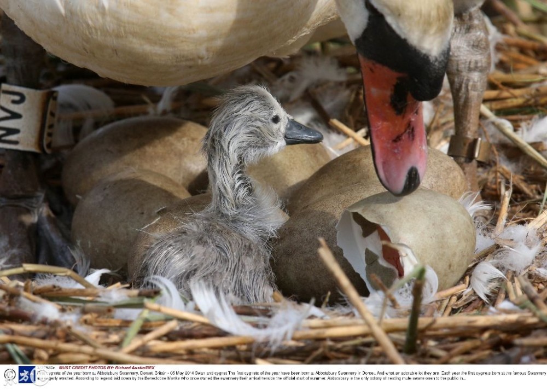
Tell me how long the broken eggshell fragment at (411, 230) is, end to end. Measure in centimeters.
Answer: 9.8 cm
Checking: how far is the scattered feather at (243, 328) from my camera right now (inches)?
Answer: 29.8 in
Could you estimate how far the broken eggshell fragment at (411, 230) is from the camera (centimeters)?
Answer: 81.9 cm
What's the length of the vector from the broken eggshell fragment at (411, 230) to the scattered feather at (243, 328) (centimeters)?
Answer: 14.4 cm
